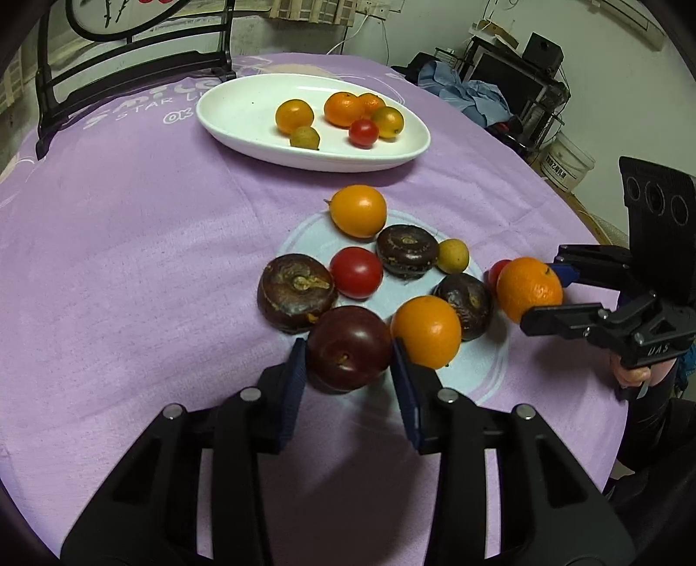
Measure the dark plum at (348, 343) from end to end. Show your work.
Physical size ≈ 3.7 cm
Edge pixels: (348, 305), (350, 391)
Size in pixels = √((350 − 348)² + (391 − 305)²) = 86 px
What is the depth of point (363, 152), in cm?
24.6
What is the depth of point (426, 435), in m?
0.066
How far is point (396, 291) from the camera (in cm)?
16.7
